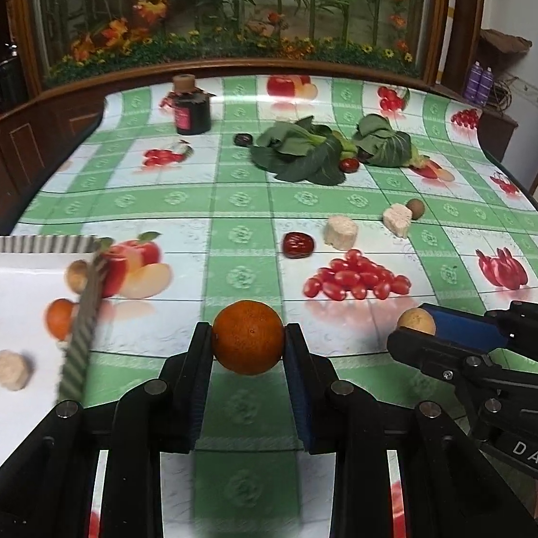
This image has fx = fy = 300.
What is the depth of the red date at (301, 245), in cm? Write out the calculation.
True size ≈ 2.8 cm
Edge pixels: (281, 245), (315, 245)
Size in the image = 315 - 281 = 34 px
Depth = focal length * true size / size in the image = 300 * 2.8 / 34 = 24.7 cm
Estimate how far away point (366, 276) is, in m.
0.233
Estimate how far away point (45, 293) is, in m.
0.207
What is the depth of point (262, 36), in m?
0.949
